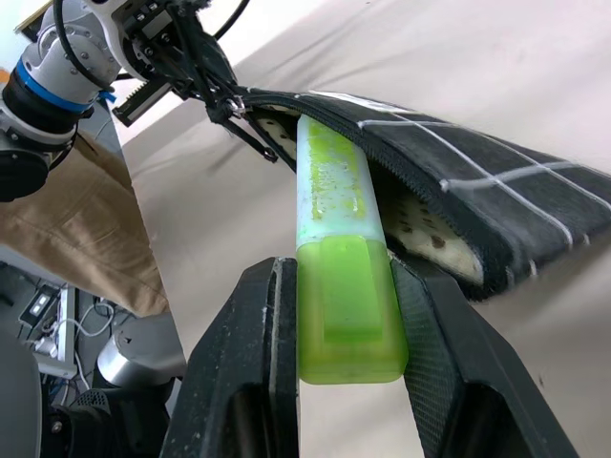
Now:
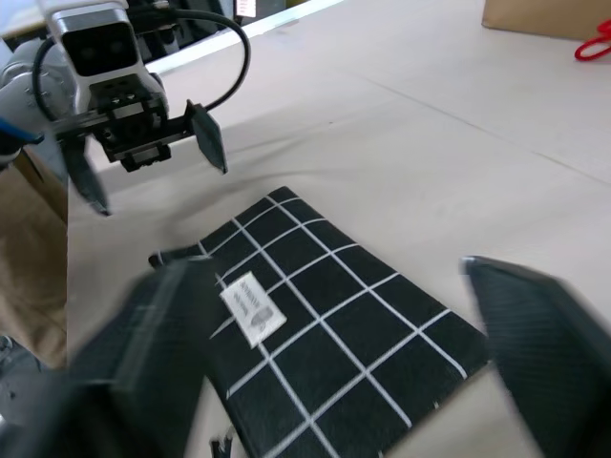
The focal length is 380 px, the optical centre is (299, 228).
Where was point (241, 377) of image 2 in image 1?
hidden
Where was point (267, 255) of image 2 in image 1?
hidden
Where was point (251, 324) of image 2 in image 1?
hidden
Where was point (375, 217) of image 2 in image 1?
[452, 90]
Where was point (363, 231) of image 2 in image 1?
[441, 108]
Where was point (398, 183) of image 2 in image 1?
[471, 48]
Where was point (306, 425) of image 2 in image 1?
hidden
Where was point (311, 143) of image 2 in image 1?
[358, 34]
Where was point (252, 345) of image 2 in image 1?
hidden
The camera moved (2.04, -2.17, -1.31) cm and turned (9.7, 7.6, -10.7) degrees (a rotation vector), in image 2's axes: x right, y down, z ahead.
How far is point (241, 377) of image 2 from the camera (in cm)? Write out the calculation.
Same point in image 1: hidden, so can't triangulate
Depth by eye: about 20.8 cm
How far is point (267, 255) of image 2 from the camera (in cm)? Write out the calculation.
Same point in image 1: hidden, so can't triangulate
Depth by eye: about 27.1 cm
